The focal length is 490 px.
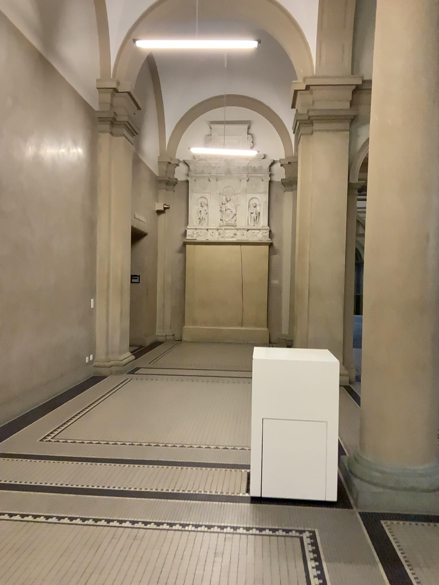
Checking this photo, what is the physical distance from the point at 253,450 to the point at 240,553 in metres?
0.78

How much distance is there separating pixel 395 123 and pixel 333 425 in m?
2.14

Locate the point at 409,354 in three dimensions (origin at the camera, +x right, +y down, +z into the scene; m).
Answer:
(1.30, 0.44, 3.36)

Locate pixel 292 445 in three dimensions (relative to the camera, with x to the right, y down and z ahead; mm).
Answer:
(504, 1081, 3395)

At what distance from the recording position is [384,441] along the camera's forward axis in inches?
137

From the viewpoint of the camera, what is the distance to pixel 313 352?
356 cm

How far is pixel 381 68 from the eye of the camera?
346 cm

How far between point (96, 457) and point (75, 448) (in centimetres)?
30

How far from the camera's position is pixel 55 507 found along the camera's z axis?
3.22 meters

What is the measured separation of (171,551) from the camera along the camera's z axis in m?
2.74

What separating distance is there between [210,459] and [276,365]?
1276 millimetres

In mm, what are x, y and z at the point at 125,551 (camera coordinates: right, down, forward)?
(-531, 1459, 2730)

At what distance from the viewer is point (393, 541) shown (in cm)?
287

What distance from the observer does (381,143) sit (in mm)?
3432

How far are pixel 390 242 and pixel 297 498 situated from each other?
1896mm

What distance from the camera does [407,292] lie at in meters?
3.36

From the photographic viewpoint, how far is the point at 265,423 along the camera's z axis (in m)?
3.40
